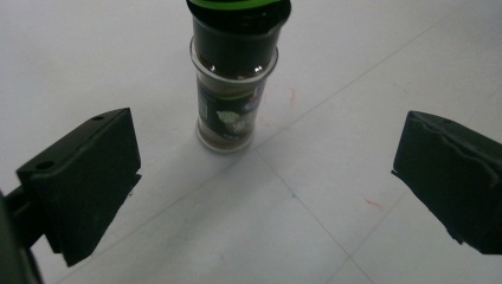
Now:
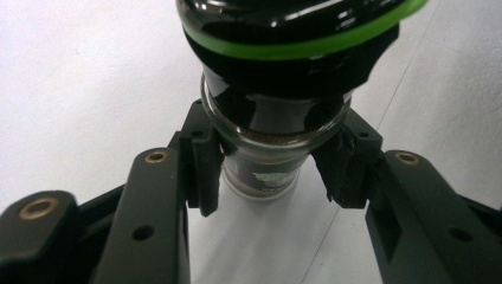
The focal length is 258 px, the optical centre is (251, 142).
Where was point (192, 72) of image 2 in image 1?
out of view
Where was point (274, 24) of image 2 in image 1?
moved
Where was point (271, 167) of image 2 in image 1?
on the gripper
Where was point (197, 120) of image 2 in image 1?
on the gripper
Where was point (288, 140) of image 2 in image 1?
on the gripper
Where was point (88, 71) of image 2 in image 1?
out of view
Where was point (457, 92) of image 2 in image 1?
[459, 45]
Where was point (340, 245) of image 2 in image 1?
[375, 77]
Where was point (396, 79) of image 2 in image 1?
[424, 29]
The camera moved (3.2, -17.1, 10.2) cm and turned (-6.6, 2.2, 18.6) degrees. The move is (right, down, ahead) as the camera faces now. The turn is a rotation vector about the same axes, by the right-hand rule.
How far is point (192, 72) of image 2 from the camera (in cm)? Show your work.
Match in image 1: out of view, so can't triangulate
Depth ≈ 16.9 cm
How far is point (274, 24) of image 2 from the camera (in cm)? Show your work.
Match in image 1: it moved, so can't triangulate
Depth ≈ 3.2 cm
